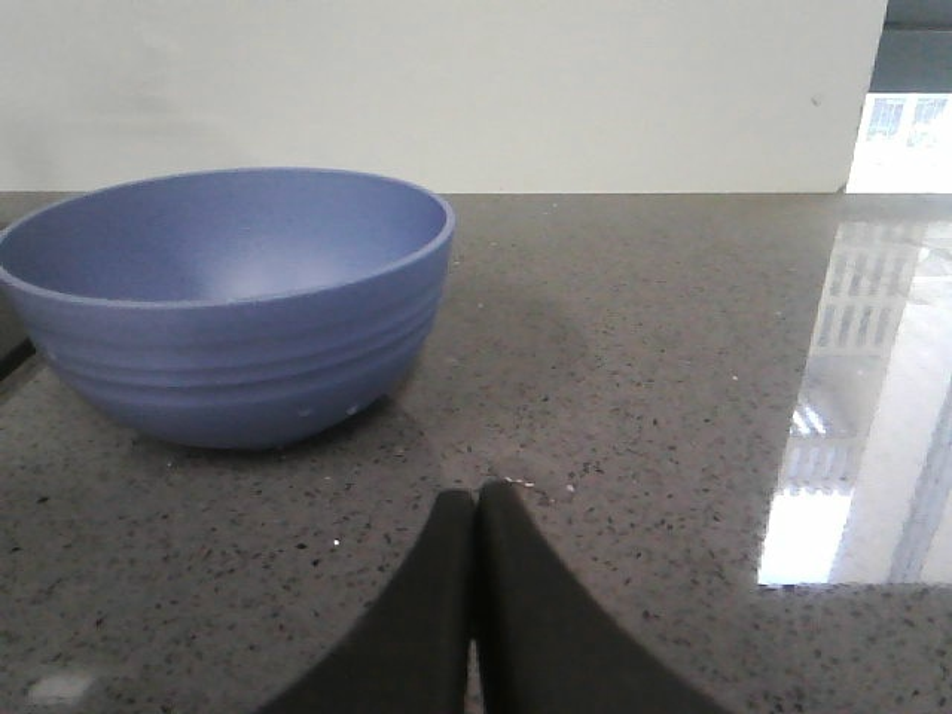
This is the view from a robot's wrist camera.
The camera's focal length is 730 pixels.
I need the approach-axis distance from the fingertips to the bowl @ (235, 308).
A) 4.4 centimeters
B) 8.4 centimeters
B) 8.4 centimeters
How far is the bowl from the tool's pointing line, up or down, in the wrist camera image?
1.2 centimeters up
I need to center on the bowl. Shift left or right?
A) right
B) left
B) left
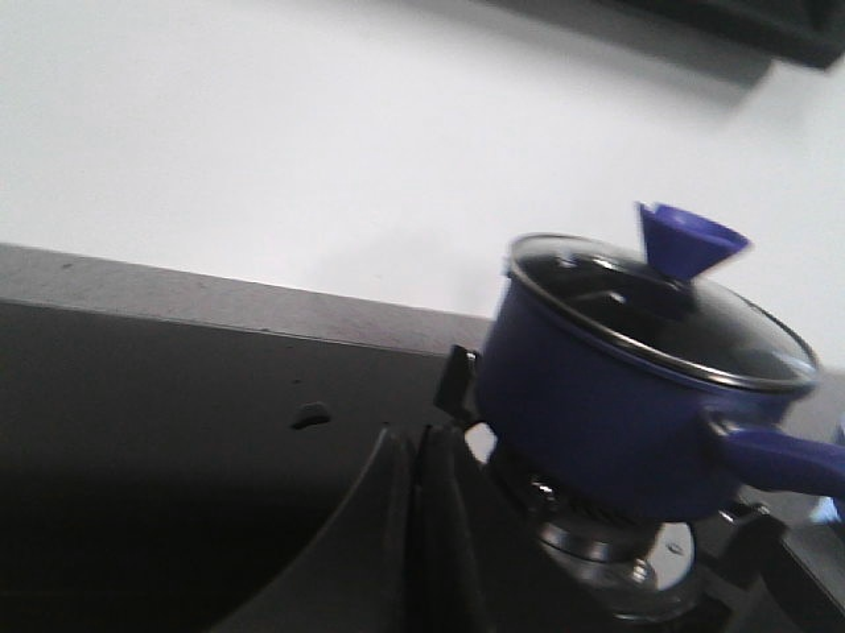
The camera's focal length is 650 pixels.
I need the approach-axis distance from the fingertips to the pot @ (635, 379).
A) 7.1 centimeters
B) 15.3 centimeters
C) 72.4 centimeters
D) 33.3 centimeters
B) 15.3 centimeters
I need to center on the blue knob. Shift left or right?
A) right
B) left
A) right
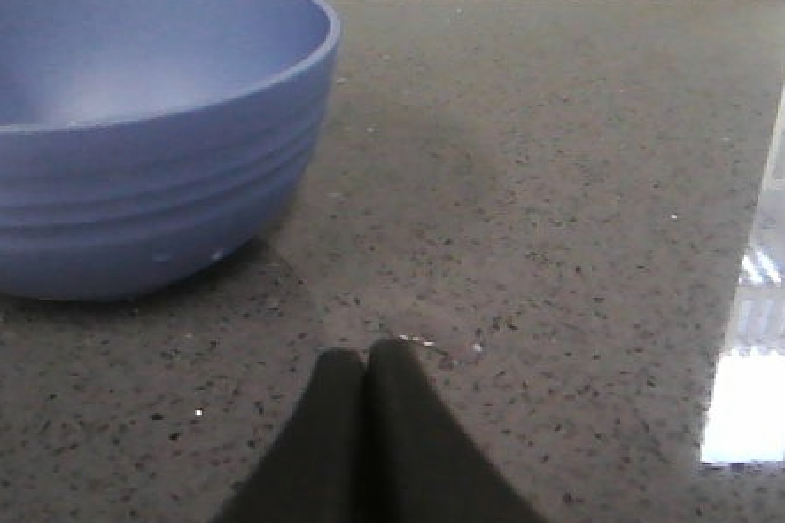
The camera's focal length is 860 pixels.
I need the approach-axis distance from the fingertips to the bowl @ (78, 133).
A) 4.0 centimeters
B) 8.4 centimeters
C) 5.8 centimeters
B) 8.4 centimeters
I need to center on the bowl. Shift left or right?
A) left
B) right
A) left
